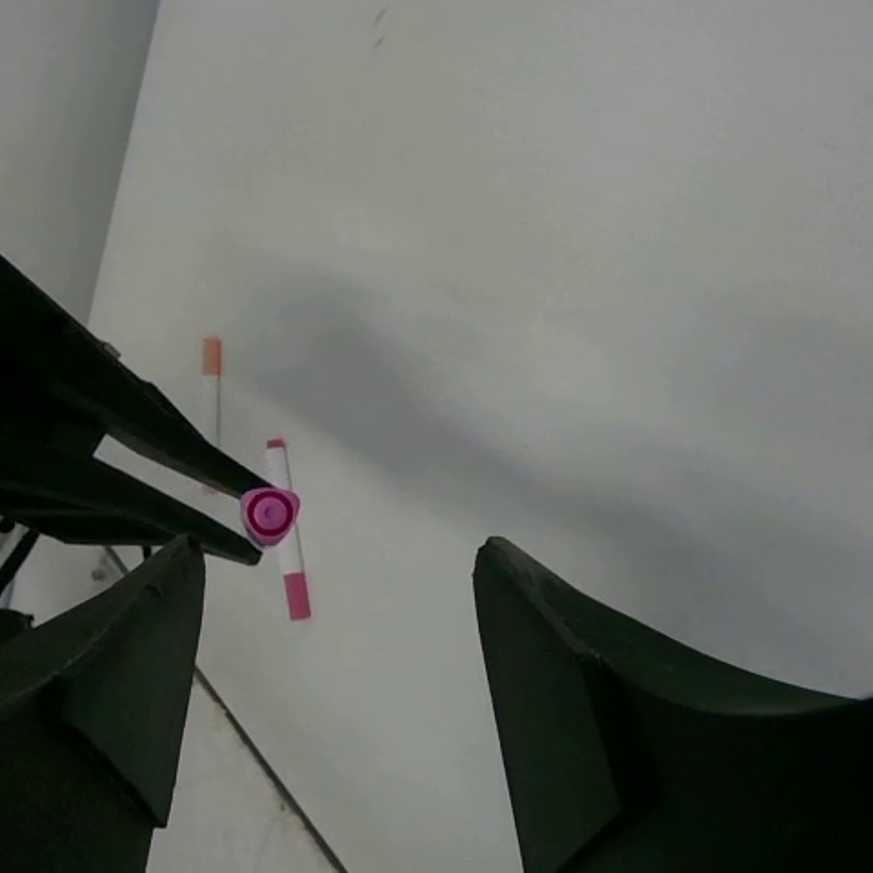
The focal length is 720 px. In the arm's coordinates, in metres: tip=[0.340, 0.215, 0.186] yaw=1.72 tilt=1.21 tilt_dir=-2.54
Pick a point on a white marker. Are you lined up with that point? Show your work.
White marker: pixel (293, 582)
Going straight down, the gripper lands at: (723, 544)
Gap right in the image ≈ -0.269 m
Gap up in the image ≈ -0.022 m
Image right, in the arm's axes = (cos(yaw), sin(yaw)) = (cos(1.72), sin(1.72)) = (-0.149, 0.989)
Image up, in the arm's axes = (-sin(yaw), cos(yaw)) = (-0.989, -0.149)
Move = gap right × image right + gap up × image up = -0.269 × (-0.149, 0.989) + (-0.022) × (-0.989, -0.149) = (0.062, -0.263) m
Target = tip + move = (0.340, 0.215) + (0.062, -0.263) = (0.402, -0.048) m
Length of the move = √(0.062² + (-0.263)²) = 0.270 m
Lined up (within 0.02 m)? 0.270 ≥ 0.02, so no
